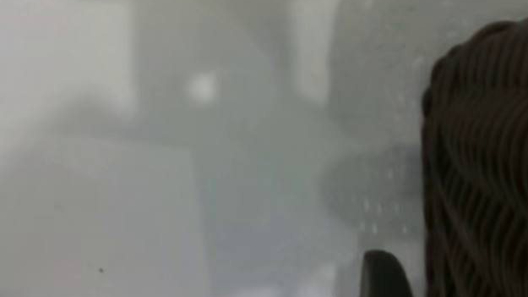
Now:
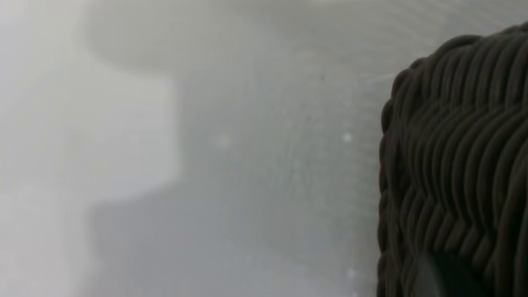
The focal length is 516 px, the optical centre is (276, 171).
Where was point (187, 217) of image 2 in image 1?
[236, 89]
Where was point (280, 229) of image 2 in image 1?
[337, 145]
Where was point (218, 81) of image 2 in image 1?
out of view
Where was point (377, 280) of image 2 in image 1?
[417, 240]
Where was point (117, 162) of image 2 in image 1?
out of view
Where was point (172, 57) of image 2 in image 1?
out of view
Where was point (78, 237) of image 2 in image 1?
[91, 63]
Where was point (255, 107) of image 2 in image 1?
out of view
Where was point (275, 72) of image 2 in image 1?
out of view
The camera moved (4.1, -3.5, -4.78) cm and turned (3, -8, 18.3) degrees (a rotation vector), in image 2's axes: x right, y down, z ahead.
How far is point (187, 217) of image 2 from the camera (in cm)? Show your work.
In image 1: (236, 89)
Lens distortion: small
Without the rotation = (236, 89) rotated by (-3, 8, -18.3) degrees = (288, 122)
Disparity in x = 288 − 187 = 101 px
Pixels from centre = 288 − 276 = 12 px
Depth = (focal length × move right − pixels from centre × move ahead) / disparity = (516 × 4.1 − 12 × (-4.78)) / 101 = (2115.6 − (-57.36)) / 101 = 2172.96 / 101 = 21.5 cm
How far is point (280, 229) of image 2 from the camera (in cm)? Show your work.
In image 1: (337, 145)
Lens distortion: small
Without the rotation = (337, 145) rotated by (-3, 8, -18.3) degrees = (403, 141)
Disparity in x = 403 − 280 = 123 px
Pixels from centre = 403 − 276 = 127 px
Depth = (focal length × move right − pixels from centre × move ahead) / disparity = (516 × 4.1 − 127 × (-4.78)) / 123 = (2115.6 − (-607.06)) / 123 = 2722.66 / 123 = 22.1 cm
